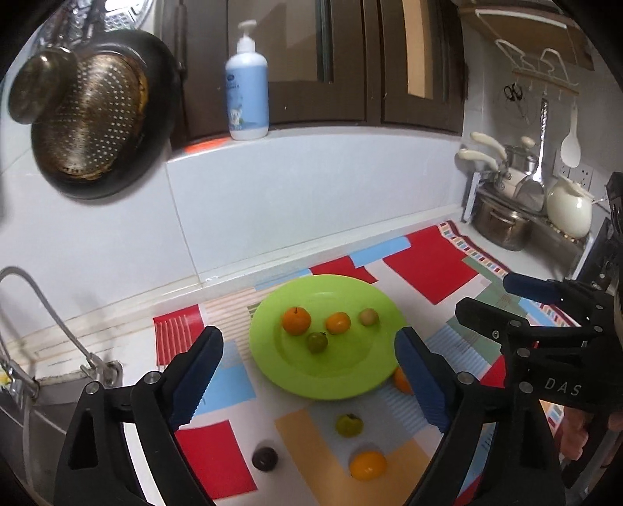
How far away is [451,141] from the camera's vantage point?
44.9cm

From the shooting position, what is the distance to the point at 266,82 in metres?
0.256

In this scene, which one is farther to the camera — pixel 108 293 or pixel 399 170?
pixel 399 170

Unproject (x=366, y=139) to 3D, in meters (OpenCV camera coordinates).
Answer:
(0.097, -0.211, 0.358)

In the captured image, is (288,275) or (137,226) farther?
(288,275)

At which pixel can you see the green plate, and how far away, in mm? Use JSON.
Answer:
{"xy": [350, 380], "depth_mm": 259}

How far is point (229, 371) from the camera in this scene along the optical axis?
0.284m

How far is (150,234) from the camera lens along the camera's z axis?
0.284 metres

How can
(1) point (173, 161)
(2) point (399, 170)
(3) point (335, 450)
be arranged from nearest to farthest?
1. (3) point (335, 450)
2. (1) point (173, 161)
3. (2) point (399, 170)

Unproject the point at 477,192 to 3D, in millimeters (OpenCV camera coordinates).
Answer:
(476, -204, 528)

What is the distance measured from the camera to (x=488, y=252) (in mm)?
484

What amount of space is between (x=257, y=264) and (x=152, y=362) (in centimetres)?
24.1

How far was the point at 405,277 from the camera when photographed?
1.395 feet

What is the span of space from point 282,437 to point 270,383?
0.073 meters

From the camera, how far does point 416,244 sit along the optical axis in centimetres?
49.8

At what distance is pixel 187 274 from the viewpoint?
34.8 cm

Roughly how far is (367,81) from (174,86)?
0.354 m

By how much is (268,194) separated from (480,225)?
0.588m
